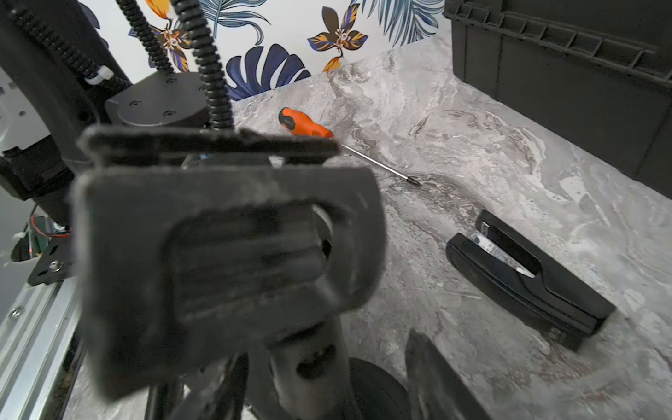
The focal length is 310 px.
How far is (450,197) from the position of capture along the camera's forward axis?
33.2cm

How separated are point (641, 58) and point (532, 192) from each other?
13.0cm

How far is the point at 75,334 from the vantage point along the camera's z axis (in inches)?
12.33

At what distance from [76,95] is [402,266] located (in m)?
0.267

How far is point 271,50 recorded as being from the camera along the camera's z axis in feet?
2.131

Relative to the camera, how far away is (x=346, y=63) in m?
0.713

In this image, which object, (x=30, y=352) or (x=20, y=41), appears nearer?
(x=20, y=41)

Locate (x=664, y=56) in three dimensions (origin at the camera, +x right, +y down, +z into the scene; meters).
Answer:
(0.247, -0.108, 0.228)

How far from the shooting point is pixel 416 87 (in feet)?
1.673

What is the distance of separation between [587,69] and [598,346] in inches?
8.96

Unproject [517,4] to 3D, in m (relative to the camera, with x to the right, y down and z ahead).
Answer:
(0.207, -0.218, 0.336)

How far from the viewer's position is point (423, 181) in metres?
0.357

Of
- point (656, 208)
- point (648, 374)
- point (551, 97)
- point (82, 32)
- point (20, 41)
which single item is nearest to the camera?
point (20, 41)

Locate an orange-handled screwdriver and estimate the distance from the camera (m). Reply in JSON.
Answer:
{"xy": [305, 125], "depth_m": 0.451}

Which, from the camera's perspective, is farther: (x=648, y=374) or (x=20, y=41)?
(x=648, y=374)

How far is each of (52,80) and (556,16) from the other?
423 mm

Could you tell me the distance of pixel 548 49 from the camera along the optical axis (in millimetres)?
316

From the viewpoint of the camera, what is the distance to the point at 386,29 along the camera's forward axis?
691 mm
